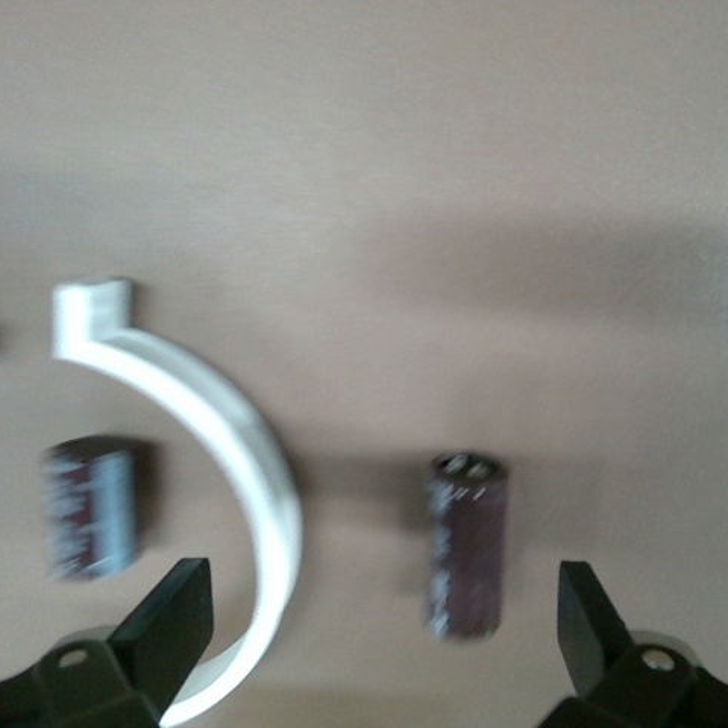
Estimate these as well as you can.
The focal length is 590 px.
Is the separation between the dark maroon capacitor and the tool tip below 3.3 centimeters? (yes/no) no
